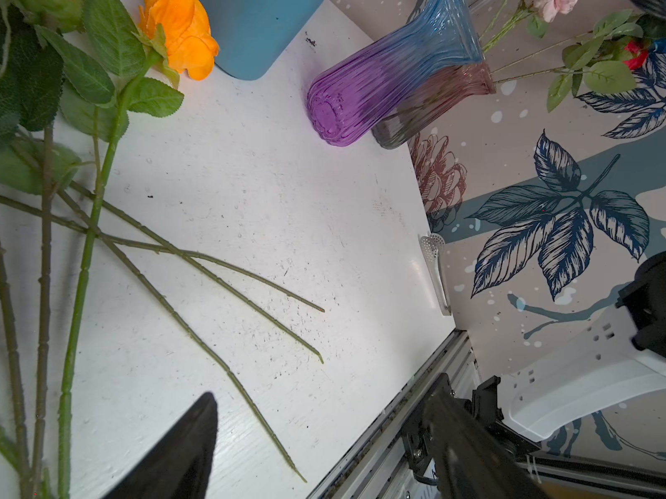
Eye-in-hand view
From the lens, point (x=142, y=275) is about 0.203m away.
The camera is separated from point (x=357, y=198) by 0.480m.
The segment joining point (x=357, y=198) and point (x=530, y=177) has a length of 0.420m.
From where the picture was taken, point (x=448, y=218) is about 0.747m away.
The segment joining point (x=554, y=302) and point (x=579, y=245) has a length of 0.122m.
For point (x=299, y=322) versus point (x=554, y=302), the deeper object is point (x=554, y=302).
